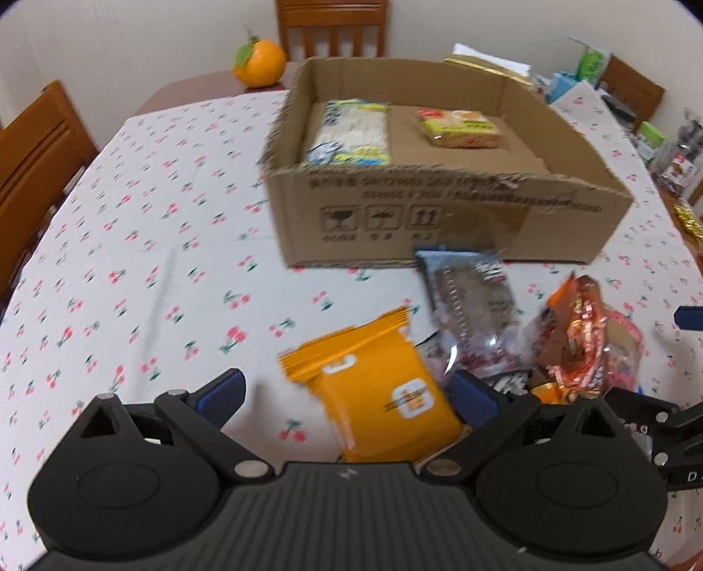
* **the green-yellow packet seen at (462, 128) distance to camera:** 270 millimeters.
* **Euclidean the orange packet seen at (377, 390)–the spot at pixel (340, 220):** 94 millimeters.
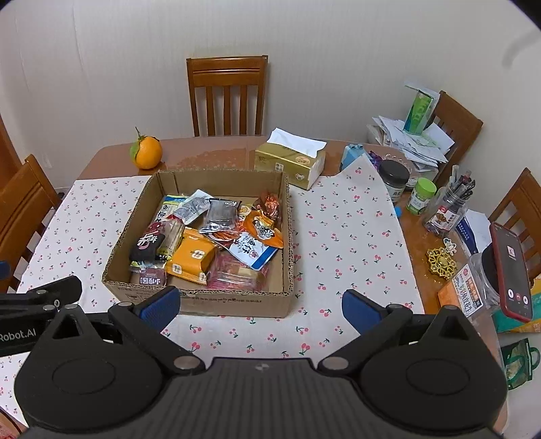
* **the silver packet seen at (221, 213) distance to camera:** 405 millimeters.
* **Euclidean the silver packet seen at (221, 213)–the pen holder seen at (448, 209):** 441 millimeters.
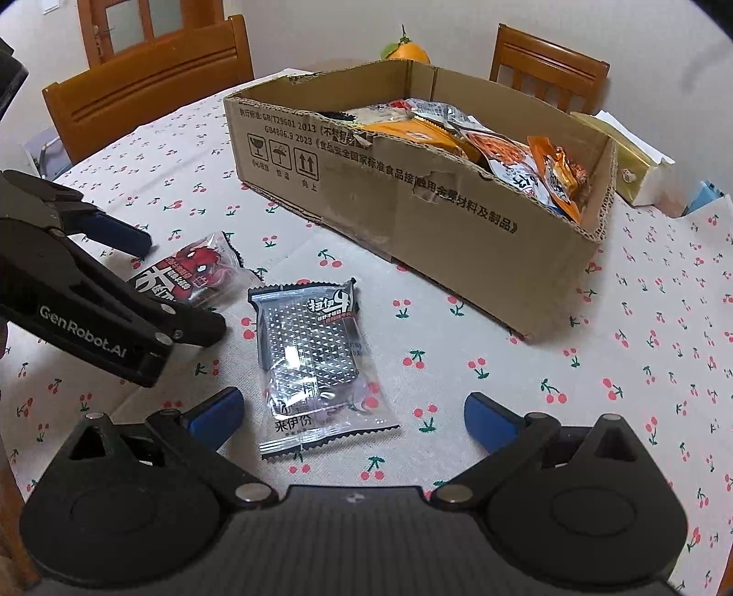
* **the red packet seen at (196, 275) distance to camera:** 178 millimeters.
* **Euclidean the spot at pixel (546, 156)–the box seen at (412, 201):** 152 millimeters.
